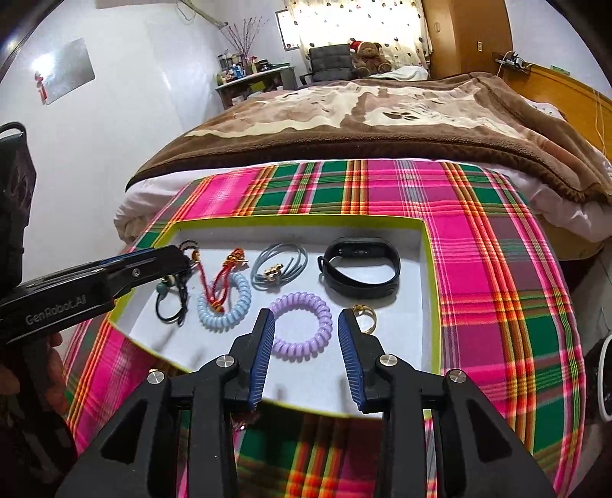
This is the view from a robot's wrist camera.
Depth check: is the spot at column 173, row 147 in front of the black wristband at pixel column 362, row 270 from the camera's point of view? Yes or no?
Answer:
no
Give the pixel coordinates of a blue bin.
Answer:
not in view
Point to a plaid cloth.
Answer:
column 497, row 249
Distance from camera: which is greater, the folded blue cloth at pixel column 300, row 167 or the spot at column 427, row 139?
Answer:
not visible
